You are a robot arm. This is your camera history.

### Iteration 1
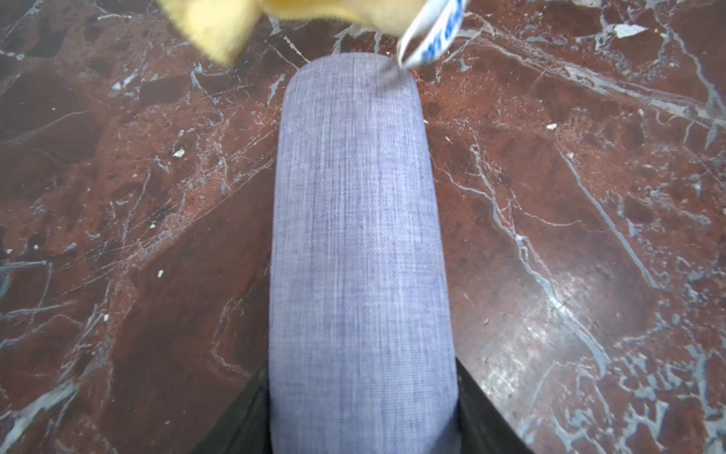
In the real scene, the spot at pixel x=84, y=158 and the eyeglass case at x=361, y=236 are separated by 189 mm, point to point.
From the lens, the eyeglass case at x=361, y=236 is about 74 mm away.
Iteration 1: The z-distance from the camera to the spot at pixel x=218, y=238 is 131 mm.

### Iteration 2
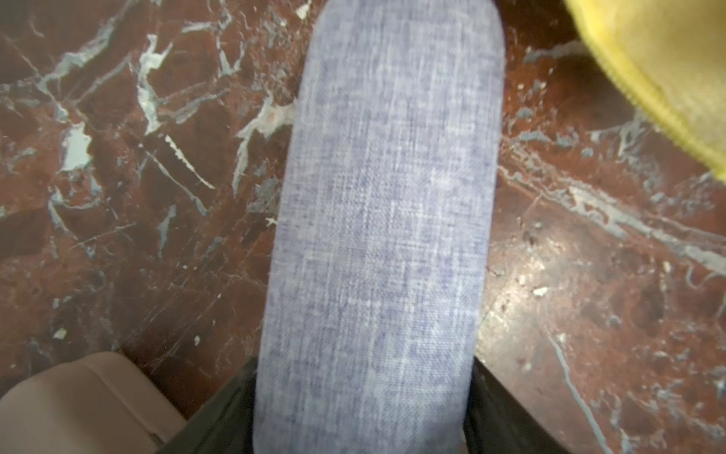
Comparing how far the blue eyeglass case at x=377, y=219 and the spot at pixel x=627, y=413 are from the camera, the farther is the spot at pixel x=627, y=413.
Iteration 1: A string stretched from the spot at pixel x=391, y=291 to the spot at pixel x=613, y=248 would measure 113 mm.
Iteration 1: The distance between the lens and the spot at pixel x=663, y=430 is 95 mm.

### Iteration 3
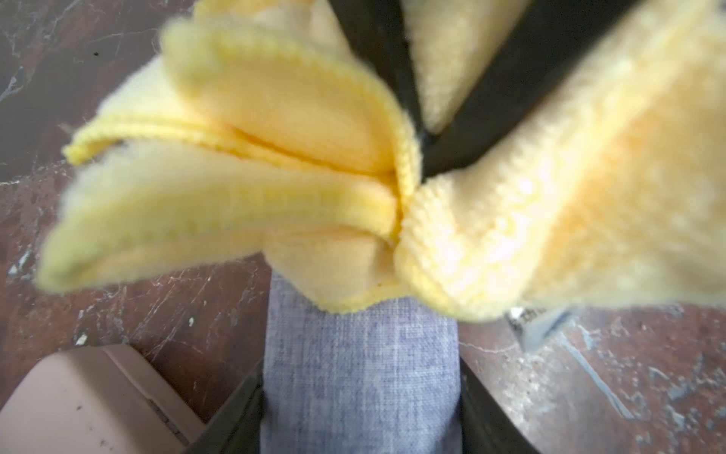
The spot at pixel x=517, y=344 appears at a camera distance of 97 mm.
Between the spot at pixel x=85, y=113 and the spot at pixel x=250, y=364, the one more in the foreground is the spot at pixel x=250, y=364.
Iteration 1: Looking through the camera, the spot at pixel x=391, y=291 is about 71 mm away.
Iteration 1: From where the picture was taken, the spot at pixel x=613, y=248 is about 114 mm away.
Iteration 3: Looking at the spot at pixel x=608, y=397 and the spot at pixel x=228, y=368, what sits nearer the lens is the spot at pixel x=608, y=397.
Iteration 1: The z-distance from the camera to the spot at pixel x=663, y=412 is 96 mm.
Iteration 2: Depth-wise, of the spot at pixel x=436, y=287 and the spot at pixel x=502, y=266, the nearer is the spot at pixel x=436, y=287.
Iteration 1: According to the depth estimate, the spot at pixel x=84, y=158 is 153 mm from the camera.
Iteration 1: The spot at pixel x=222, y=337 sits 118 mm from the camera.
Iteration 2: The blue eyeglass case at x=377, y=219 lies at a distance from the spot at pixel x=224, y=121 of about 89 mm.
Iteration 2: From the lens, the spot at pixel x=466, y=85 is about 68 mm away.
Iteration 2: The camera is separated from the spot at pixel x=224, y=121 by 111 mm.
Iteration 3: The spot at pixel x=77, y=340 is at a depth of 134 mm.
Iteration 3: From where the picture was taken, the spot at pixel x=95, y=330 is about 133 mm away.
